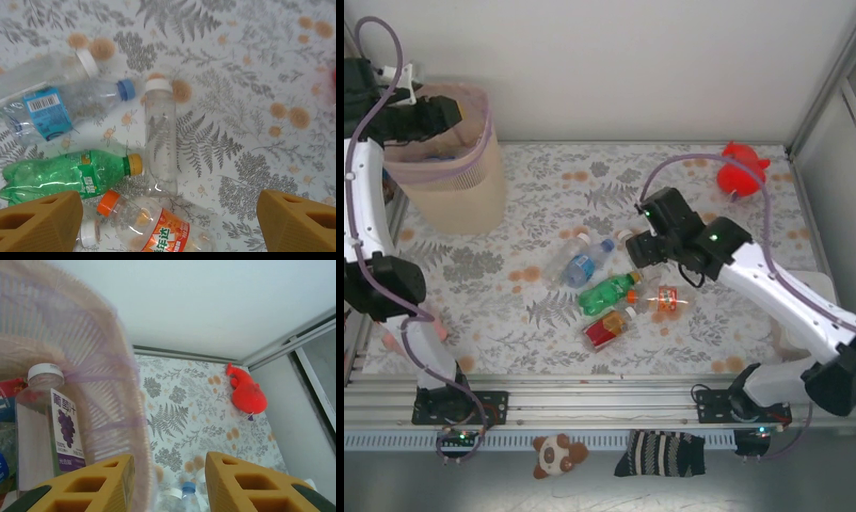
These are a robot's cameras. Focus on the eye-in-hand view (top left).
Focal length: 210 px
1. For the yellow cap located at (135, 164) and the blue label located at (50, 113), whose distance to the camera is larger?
Between the yellow cap located at (135, 164) and the blue label located at (50, 113), the object deeper in the scene is the yellow cap.
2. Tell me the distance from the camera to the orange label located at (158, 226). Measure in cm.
The orange label located at (158, 226) lies at roughly 24 centimetres from the camera.
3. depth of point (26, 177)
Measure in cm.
The camera is separated from point (26, 177) by 23 centimetres.
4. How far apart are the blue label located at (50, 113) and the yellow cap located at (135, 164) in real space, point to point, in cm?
The blue label located at (50, 113) and the yellow cap located at (135, 164) sit about 12 centimetres from each other.
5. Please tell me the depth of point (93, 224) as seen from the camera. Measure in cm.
The distance between the lens and point (93, 224) is 25 centimetres.
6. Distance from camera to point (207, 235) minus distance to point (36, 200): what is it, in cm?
Relative to point (36, 200), point (207, 235) is further back by 22 centimetres.
